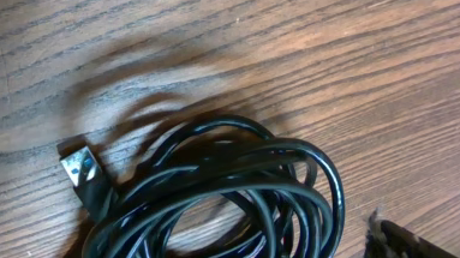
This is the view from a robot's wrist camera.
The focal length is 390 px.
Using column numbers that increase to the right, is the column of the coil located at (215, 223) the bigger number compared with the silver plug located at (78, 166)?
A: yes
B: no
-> A
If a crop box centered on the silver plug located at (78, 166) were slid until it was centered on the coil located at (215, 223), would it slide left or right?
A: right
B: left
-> A
